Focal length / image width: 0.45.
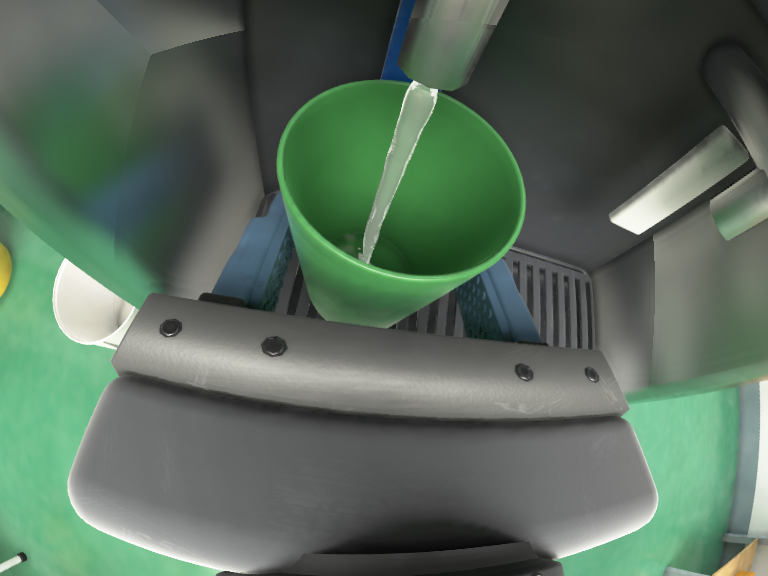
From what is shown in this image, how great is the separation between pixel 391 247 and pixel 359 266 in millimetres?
114

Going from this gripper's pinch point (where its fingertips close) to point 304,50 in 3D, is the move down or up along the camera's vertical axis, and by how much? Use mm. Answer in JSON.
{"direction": "up", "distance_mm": 65}

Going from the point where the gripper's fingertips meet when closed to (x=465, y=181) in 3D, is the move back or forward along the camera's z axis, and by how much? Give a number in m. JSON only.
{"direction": "back", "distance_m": 0.024}

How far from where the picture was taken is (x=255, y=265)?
9.3 centimetres

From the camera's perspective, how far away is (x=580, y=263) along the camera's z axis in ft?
0.761

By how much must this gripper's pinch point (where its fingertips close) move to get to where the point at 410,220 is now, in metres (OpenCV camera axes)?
(0.016, -0.003, 0.017)

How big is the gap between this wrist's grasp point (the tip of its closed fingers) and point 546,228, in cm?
11.8

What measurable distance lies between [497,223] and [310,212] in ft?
0.249

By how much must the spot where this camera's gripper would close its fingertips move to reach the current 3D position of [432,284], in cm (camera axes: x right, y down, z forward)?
(1.4, 2.9, -6.8)

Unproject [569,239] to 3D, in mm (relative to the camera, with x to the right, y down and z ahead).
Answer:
(124, -32, 207)

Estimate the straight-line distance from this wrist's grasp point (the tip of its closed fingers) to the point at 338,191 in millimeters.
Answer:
22

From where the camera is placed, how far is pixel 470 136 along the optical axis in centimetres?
11.2

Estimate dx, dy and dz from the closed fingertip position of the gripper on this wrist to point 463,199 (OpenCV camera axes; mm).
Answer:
(34, -5, -20)

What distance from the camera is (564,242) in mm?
211

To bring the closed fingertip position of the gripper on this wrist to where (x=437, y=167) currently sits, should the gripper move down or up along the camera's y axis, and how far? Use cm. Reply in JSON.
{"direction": "up", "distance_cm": 1.9}

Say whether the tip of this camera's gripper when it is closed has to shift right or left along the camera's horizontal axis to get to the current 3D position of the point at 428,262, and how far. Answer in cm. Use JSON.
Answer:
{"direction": "right", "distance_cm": 2.4}

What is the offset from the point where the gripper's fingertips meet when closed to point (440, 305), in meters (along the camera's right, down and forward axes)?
(0.035, 0.040, 0.046)

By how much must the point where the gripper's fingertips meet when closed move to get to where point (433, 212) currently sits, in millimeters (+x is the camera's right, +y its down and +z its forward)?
(25, -4, 1)

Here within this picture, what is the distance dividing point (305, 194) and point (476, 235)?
65 millimetres

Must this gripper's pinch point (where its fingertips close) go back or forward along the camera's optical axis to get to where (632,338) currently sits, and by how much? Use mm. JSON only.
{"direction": "forward", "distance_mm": 33}
